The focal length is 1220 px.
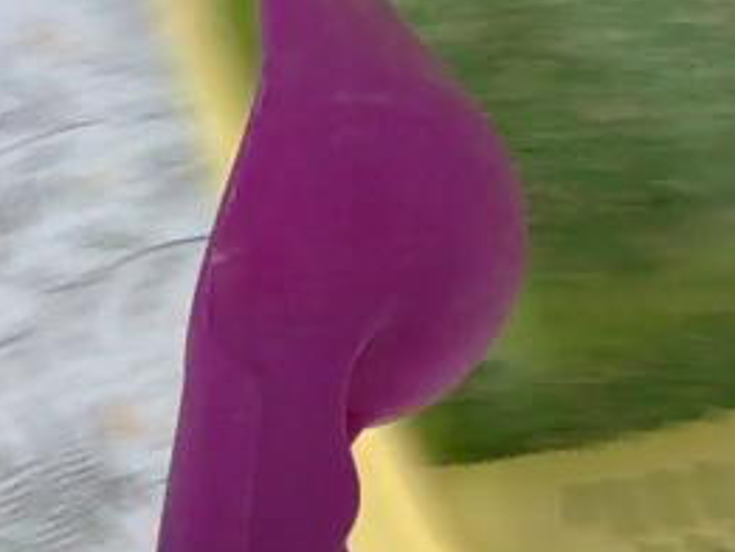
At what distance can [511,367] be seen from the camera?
434mm

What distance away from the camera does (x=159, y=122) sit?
1.597ft

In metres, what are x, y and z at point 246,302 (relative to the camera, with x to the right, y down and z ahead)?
(-0.016, 0.004, 0.154)

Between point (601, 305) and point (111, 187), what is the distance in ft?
0.651

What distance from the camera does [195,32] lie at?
326 mm

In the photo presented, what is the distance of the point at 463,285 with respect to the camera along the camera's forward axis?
0.169 meters

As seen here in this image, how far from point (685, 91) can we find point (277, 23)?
26.5cm

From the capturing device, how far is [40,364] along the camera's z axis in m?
0.494

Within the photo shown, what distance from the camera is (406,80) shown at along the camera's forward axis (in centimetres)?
17.6

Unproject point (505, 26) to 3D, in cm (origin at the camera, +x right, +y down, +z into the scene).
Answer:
(4.5, -8.2, 43.0)

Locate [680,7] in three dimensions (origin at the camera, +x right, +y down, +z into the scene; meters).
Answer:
(0.099, -0.085, 0.420)

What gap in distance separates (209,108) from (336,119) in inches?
6.22

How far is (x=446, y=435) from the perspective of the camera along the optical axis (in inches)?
17.07

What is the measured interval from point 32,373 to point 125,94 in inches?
4.69

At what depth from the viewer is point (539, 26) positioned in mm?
428

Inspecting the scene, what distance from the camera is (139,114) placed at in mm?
489

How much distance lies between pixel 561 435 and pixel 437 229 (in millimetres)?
271
